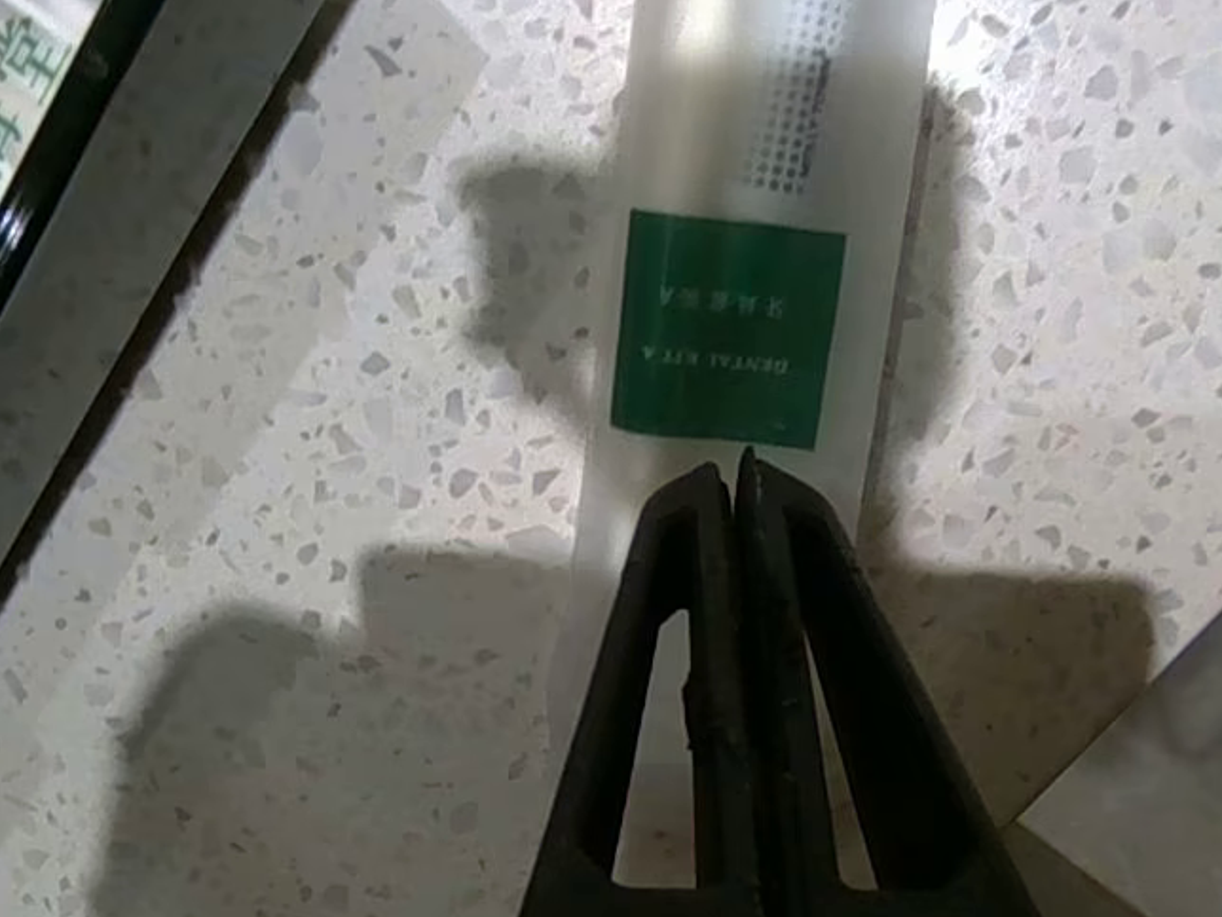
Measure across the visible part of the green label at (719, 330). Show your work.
Real span: about 2.8 cm
Edges: (619, 319), (834, 344)
Span in the image = sqrt((834 - 619)^2 + (344 - 319)^2) = 216 px
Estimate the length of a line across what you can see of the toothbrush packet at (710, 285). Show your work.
Real span: about 4.3 cm
Edges: (585, 267), (893, 312)
Span in the image = sqrt((893 - 585)^2 + (312 - 267)^2) = 311 px
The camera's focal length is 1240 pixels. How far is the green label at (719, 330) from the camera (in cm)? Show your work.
Depth = focal length * real span / span in the image = 1240 * 2.8 / 216 = 16.1 cm
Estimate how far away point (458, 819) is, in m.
0.198
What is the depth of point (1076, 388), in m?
0.168
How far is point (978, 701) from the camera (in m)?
0.182
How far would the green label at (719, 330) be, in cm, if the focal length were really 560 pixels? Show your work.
Depth = focal length * real span / span in the image = 560 * 2.8 / 216 = 7.3 cm
